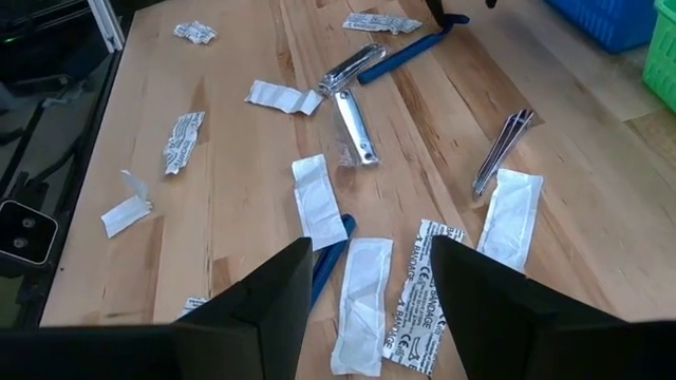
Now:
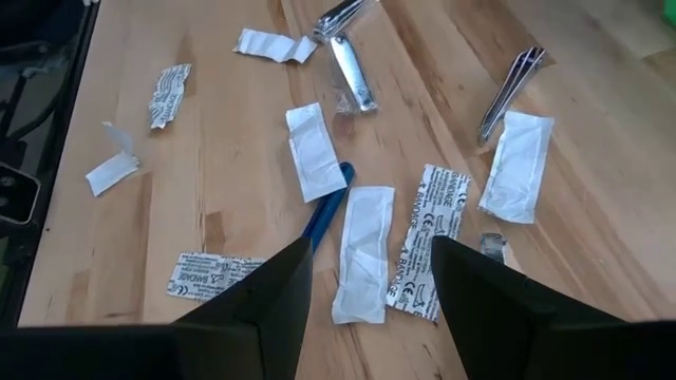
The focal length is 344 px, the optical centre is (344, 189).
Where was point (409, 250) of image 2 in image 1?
[405, 303]
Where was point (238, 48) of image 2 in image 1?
[249, 97]
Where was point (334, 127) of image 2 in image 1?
[337, 179]
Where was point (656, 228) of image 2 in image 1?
[641, 288]
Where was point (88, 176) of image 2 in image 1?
[103, 217]
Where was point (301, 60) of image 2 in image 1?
[308, 112]
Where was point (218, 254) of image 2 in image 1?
hidden
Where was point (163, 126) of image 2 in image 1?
[176, 171]
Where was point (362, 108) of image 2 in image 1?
[364, 161]
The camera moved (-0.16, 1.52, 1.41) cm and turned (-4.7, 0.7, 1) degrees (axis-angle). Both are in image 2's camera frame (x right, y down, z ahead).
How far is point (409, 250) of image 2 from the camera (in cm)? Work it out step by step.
Same point in image 1: (405, 303)
Lens distortion: small
With the camera's turn undone = (405, 303) rotated by (4.7, -0.7, -1) degrees = (401, 271)
Shift in y = 271 - 250 = 21 px
Pixels from centre = 271 - 189 = 82 px
Depth = (focal length × move down - pixels from centre × move ahead) / shift = (344 × 1.52 - 82 × 1.41) / 21 = (522.88 - 115.62) / 21 = 407.26 / 21 = 19.4 cm
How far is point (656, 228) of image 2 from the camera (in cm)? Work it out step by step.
Same point in image 1: (641, 288)
Lens distortion: small
With the camera's turn undone = (641, 288) rotated by (4.7, -0.7, -1) degrees = (630, 252)
Shift in x = 630 - 656 = -26 px
Pixels from centre = 630 - 344 = 286 px
Depth = (focal length × move right - pixels from centre × move ahead) / shift = (344 × (-0.16) - 286 × 1.41) / (-26) = (-55.04 - 403.26) / (-26) = -458.3 / (-26) = 17.6 cm
